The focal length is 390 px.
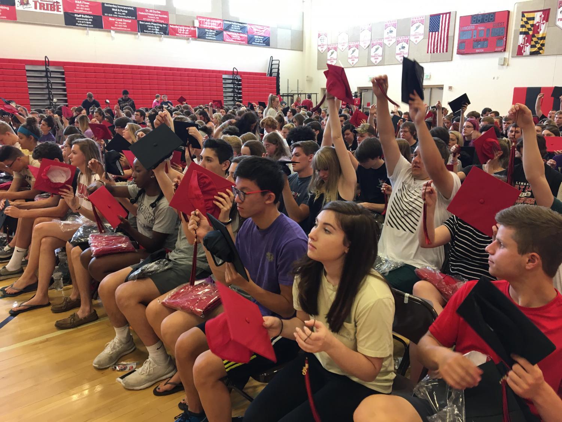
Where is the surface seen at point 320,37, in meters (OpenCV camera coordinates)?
(1.99, -8.67, 19.72)

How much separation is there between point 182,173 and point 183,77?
14860 millimetres

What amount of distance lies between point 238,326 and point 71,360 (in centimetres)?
209

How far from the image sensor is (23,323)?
3.36m

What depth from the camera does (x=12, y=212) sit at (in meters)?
3.89

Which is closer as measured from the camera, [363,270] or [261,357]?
[363,270]

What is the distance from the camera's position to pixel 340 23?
728 inches

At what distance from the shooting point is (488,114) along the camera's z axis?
841 cm

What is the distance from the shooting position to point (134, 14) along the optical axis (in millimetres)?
15289

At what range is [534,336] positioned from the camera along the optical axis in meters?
1.03

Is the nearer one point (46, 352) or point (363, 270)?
point (363, 270)

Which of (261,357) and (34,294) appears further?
(34,294)

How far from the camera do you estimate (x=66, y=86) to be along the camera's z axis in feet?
46.2

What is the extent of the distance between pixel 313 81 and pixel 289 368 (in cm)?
2045

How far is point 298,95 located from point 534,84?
10367mm

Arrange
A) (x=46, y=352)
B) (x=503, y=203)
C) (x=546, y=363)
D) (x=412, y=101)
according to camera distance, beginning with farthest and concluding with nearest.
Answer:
(x=46, y=352) > (x=412, y=101) > (x=503, y=203) > (x=546, y=363)

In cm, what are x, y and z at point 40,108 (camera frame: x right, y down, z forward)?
(-830, -356, 1363)

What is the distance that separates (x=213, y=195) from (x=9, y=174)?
4.30 meters

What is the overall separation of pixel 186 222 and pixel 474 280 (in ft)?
5.69

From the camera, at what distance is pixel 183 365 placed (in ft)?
7.08

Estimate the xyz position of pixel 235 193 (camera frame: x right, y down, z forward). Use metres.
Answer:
(-0.25, -0.09, 2.12)

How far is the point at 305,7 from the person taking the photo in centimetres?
2000

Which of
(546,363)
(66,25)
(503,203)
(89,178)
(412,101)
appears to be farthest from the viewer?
(66,25)
